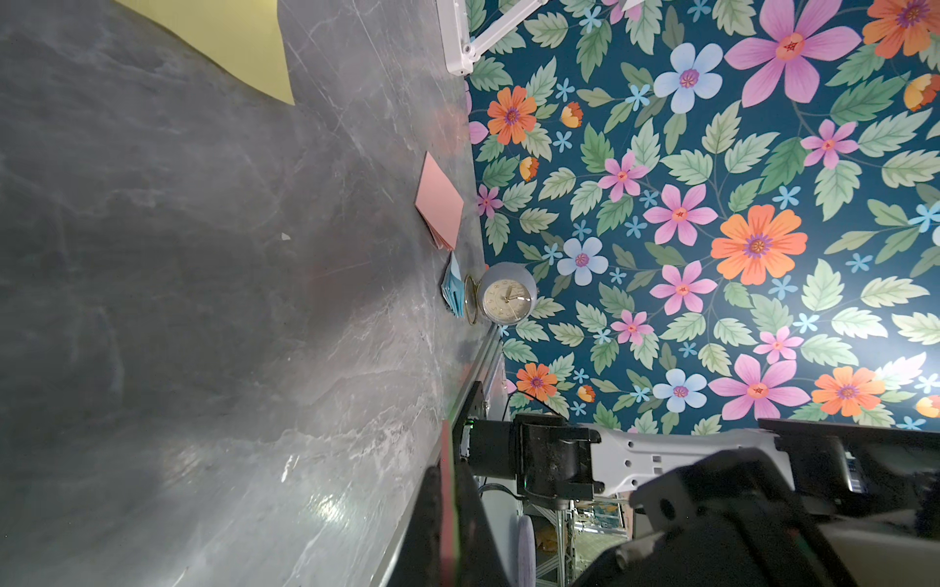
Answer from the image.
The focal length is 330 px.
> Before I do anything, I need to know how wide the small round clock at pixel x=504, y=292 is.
8.6 cm
